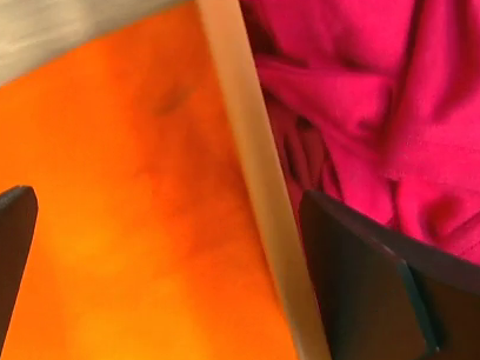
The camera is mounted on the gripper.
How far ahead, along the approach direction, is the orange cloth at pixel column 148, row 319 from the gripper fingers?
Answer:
1.4 cm
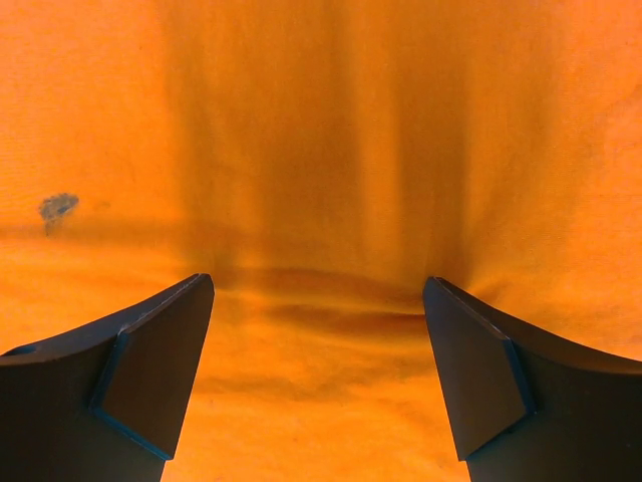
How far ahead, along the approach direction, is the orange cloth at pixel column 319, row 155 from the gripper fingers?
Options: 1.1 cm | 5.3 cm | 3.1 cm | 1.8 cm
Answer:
3.1 cm
